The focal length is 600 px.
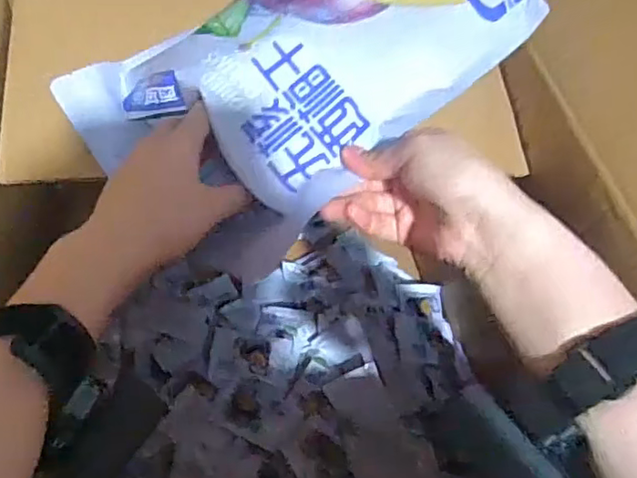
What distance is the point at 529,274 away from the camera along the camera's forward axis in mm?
309

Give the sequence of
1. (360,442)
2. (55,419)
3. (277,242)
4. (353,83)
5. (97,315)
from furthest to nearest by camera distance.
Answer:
(360,442) → (353,83) → (277,242) → (97,315) → (55,419)

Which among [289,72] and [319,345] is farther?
[319,345]

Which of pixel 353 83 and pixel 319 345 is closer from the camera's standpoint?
pixel 353 83

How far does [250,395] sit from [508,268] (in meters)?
0.305

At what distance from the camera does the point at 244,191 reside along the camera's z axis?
359 mm

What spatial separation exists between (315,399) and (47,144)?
31.9 cm

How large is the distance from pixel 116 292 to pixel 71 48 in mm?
303

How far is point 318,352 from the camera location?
0.585 metres

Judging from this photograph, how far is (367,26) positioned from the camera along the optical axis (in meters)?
0.410

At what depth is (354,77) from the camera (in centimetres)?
39.8

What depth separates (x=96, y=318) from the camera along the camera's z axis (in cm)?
28.8

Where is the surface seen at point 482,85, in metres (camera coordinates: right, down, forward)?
(0.142, -0.135, 0.562)

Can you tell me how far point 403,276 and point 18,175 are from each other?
421 millimetres

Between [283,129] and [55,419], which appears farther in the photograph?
[283,129]

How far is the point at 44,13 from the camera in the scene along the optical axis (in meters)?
0.503

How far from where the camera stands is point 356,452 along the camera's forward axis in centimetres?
52.1

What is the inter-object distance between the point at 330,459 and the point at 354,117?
291mm

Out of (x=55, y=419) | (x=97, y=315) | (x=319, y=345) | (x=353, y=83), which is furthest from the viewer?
(x=319, y=345)

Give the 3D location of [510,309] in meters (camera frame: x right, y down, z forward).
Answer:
(0.095, 0.036, 0.314)

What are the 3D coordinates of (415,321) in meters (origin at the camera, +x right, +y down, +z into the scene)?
(0.097, 0.086, 0.631)

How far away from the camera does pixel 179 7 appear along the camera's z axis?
23.03 inches

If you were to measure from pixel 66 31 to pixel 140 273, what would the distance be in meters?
0.308
